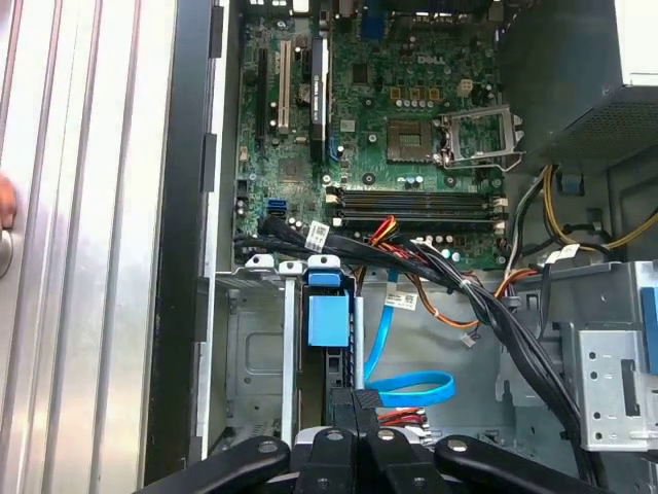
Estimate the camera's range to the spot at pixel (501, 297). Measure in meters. Approximately 0.341 meters.
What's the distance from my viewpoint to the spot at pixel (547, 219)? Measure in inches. Maybe 13.7 inches.
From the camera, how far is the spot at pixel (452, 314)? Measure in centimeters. Estimated at 36.7 centimeters.
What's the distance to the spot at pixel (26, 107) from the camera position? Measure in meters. I'd estimate 0.391 meters.
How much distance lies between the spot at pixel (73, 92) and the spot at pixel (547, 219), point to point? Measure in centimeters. Just about 45.8 centimeters.
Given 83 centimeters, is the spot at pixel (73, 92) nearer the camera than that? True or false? True
